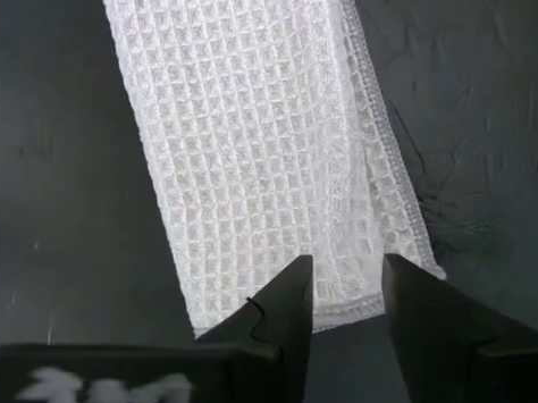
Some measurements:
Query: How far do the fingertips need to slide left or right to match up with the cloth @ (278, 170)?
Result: 2.5cm to the left.
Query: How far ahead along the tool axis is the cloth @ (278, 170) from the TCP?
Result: 5.9cm.
